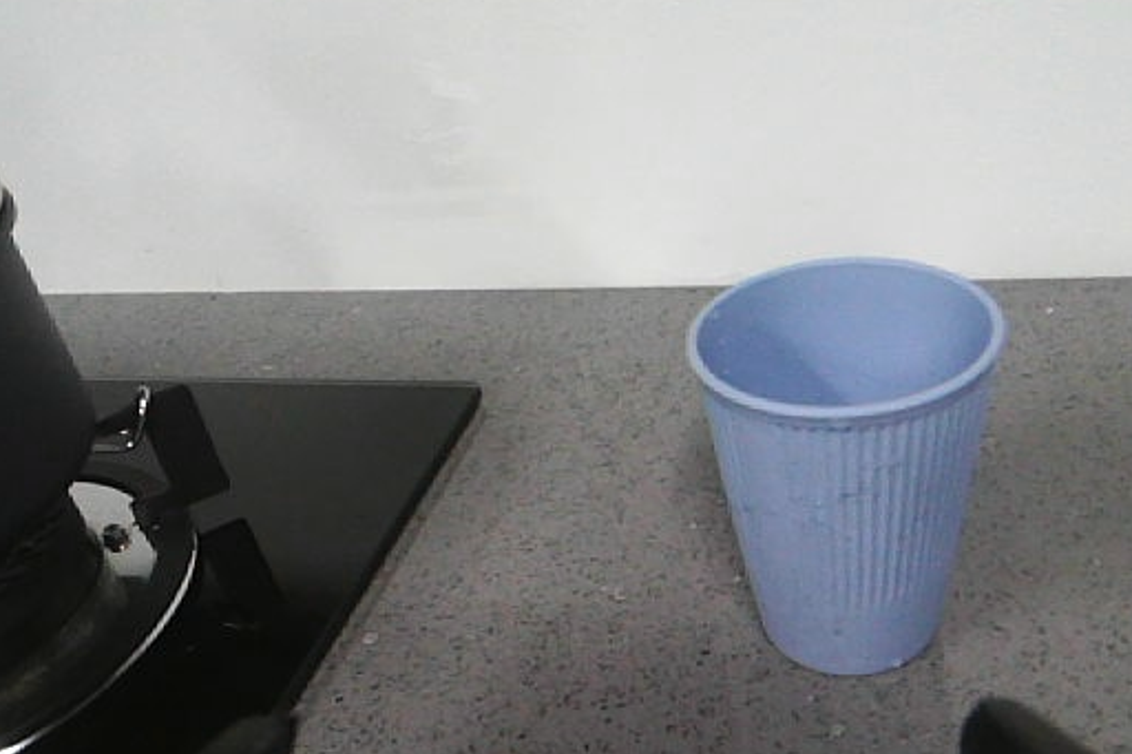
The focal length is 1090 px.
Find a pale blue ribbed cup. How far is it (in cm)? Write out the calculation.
Position in the image: (843, 370)
Edge pixels: (778, 643), (864, 259)
Size in the image = √((864 - 778)² + (643 - 259)²) = 394 px
Real size ≈ 11.9 cm
Distance = focal length × real size / size in the image = 1090 × 11.9 / 394 = 32.9 cm
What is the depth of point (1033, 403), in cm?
43.8
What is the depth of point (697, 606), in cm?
37.2
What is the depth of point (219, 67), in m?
0.523
